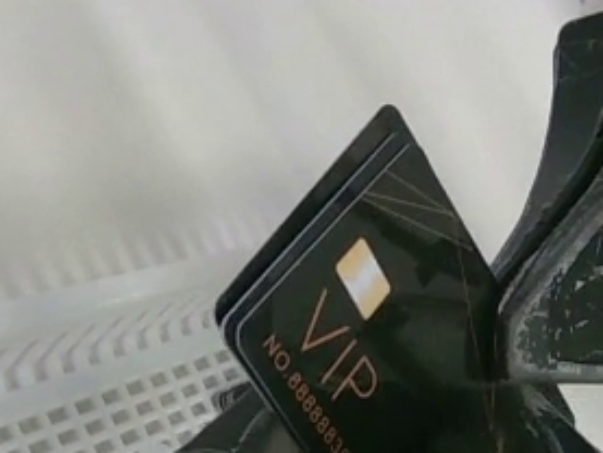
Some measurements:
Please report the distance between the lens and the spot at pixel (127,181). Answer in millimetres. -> 328 millimetres
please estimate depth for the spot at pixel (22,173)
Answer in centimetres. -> 30.3 centimetres
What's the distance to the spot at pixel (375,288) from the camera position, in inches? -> 5.6 inches
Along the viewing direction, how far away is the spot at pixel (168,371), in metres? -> 0.302 metres
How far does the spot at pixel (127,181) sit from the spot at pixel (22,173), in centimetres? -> 3.9 centimetres
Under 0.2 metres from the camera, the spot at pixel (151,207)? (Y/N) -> N
